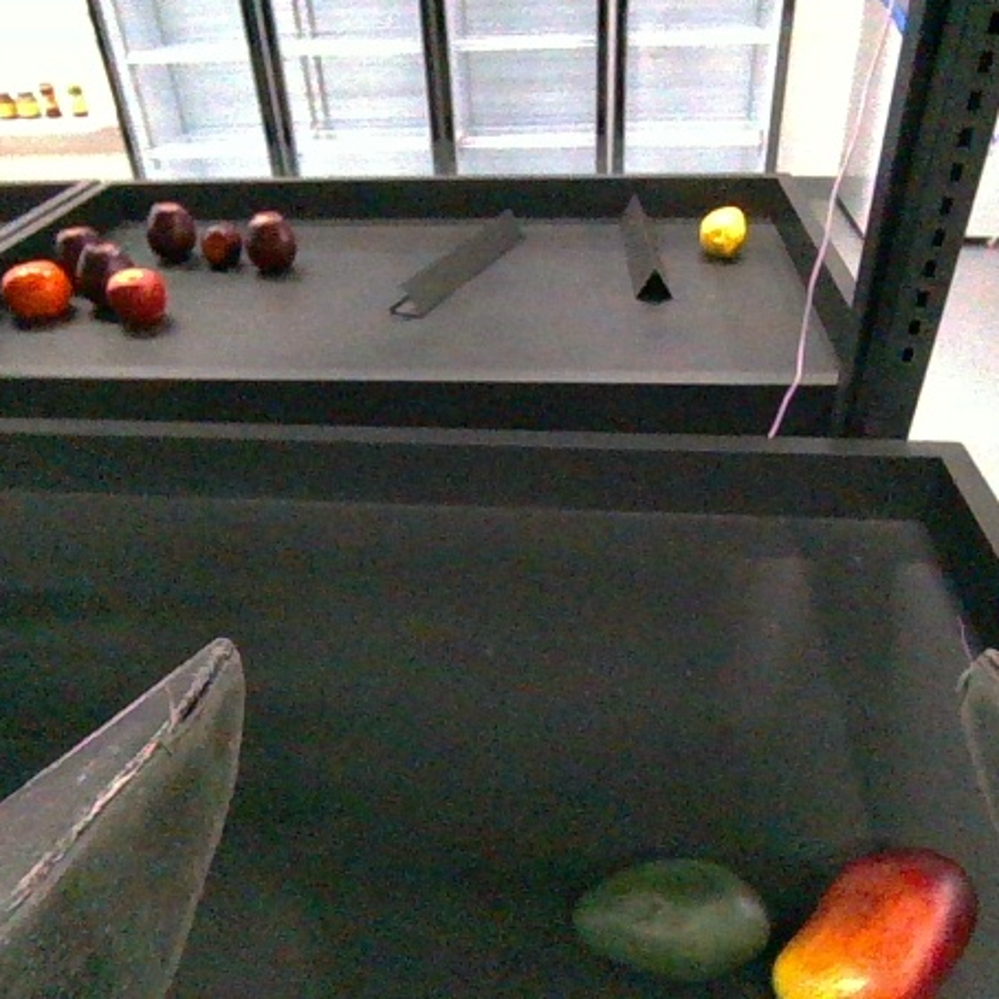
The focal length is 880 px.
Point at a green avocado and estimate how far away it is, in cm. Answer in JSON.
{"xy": [678, 920], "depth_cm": 44.3}
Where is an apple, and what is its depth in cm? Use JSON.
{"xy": [269, 229], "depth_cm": 134.1}
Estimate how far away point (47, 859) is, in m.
0.07
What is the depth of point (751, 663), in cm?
65.9
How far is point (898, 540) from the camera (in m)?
0.78
